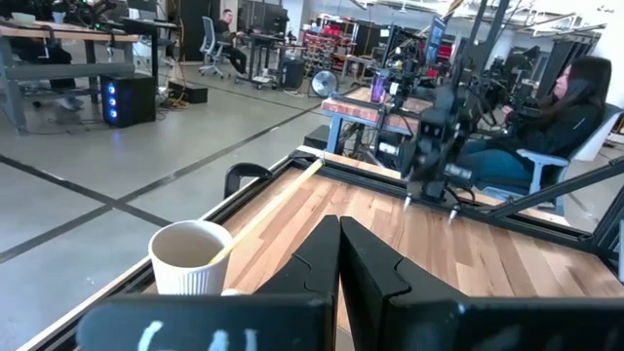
1. please estimate depth for the person at pixel 575,107
(Unit: feet) Round it. Digits only.
5
2. Identify the one closer to the camera: the cup at pixel 190,258 or point 154,145.
cup at pixel 190,258
3. Tell me if point 18,295 is beyond 9 feet from the camera.
nope
4. Which is the closer of the two, point 189,207 or point 202,260?
point 202,260
